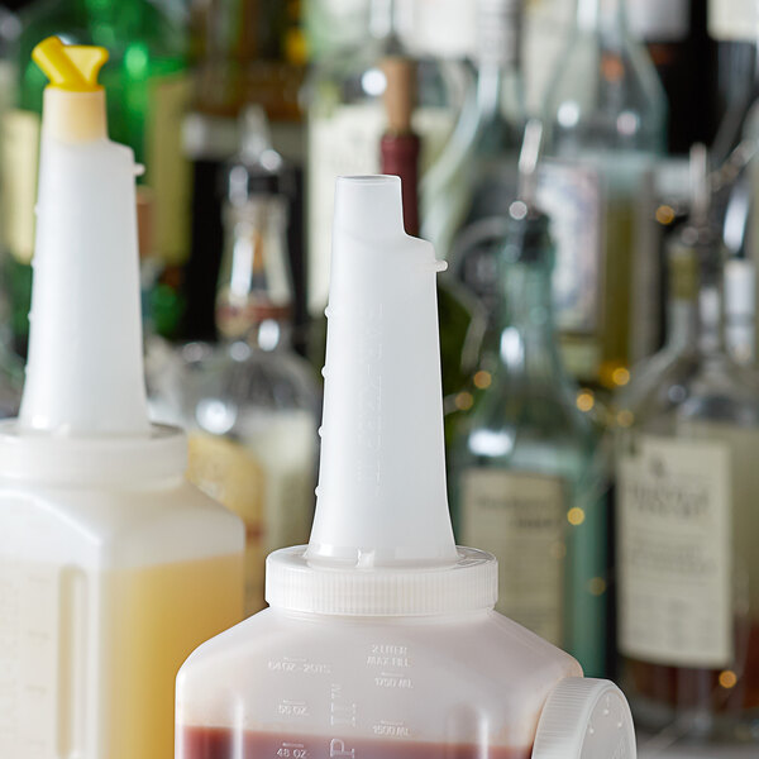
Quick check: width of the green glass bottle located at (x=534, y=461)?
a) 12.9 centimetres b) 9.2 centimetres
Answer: b
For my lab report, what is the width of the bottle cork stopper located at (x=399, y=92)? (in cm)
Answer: 1.8 centimetres
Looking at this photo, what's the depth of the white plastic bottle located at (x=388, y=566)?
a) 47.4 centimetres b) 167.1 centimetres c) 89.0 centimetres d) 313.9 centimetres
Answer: c
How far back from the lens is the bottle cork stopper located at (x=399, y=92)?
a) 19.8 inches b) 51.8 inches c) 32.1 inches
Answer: b
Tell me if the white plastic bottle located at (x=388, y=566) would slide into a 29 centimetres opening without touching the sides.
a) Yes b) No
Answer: a
